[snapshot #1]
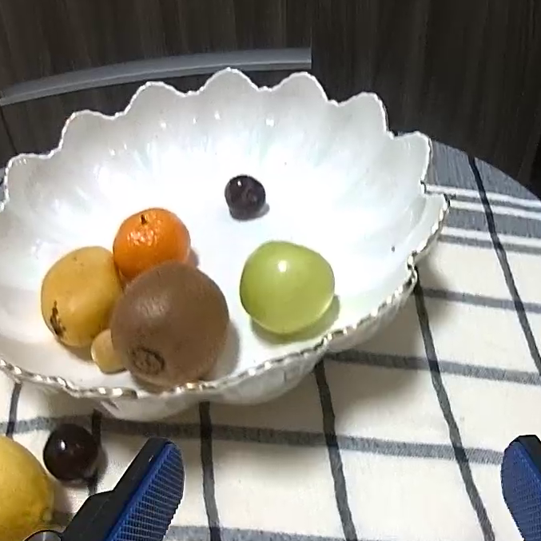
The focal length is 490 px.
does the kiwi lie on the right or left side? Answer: Left
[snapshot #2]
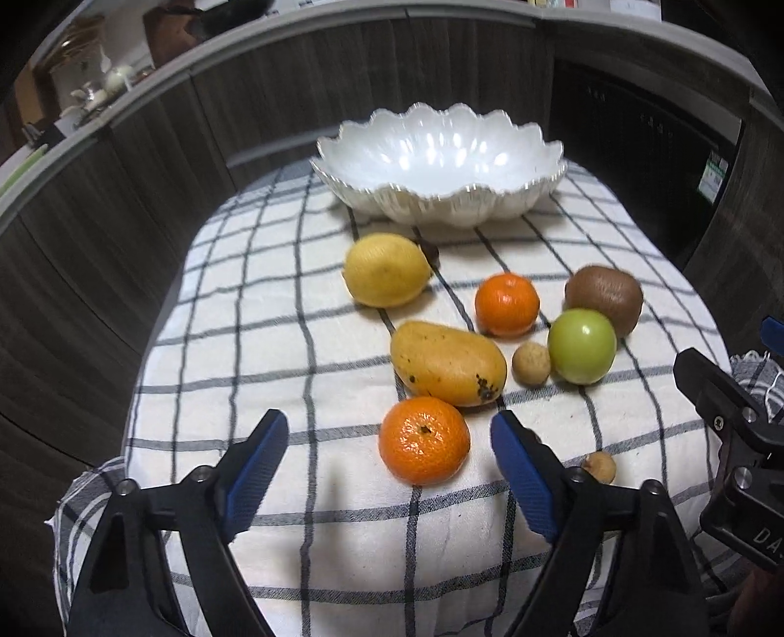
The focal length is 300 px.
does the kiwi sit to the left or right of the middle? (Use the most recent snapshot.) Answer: Right
